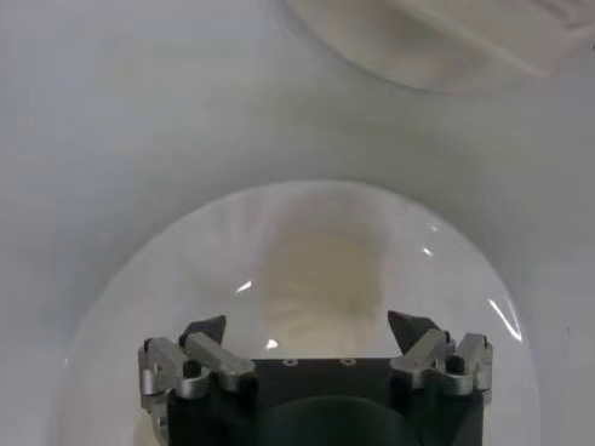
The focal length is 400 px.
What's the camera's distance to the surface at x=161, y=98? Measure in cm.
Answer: 25.7
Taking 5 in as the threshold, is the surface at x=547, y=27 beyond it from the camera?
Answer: yes
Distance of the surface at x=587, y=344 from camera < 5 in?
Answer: no
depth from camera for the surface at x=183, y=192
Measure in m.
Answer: 0.257
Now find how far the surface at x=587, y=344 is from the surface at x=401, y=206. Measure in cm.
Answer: 20.6
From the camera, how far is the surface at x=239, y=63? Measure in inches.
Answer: 10.6
